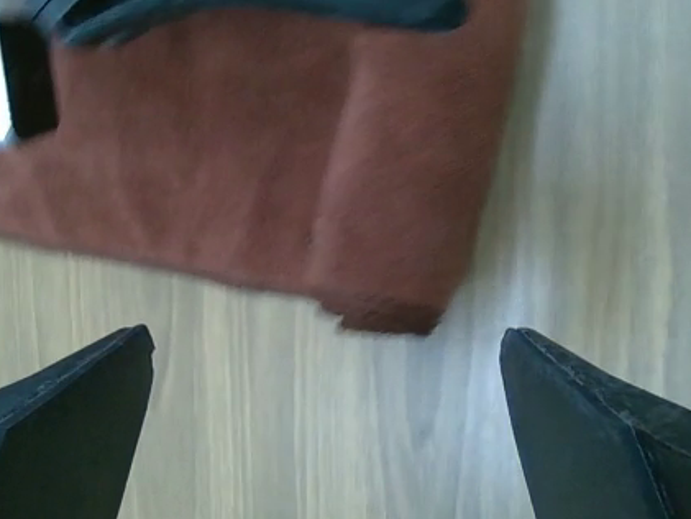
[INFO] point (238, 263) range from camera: 11.1 in
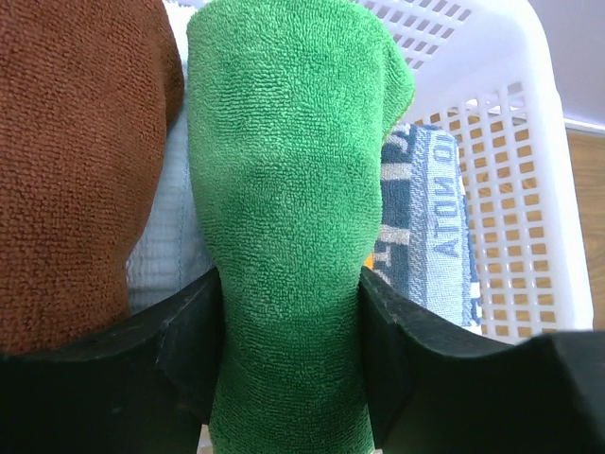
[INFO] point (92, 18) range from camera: 4.0 in
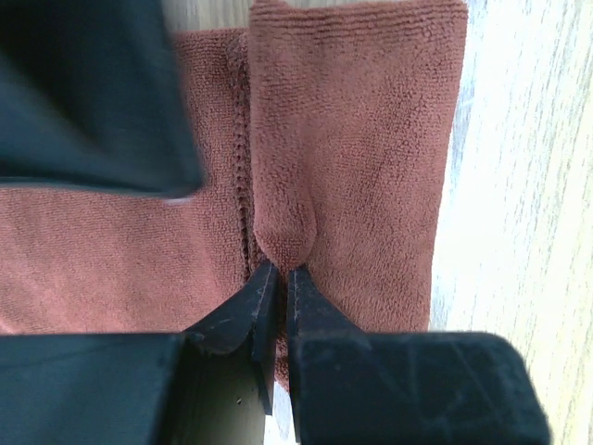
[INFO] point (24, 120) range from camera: 2.7 in
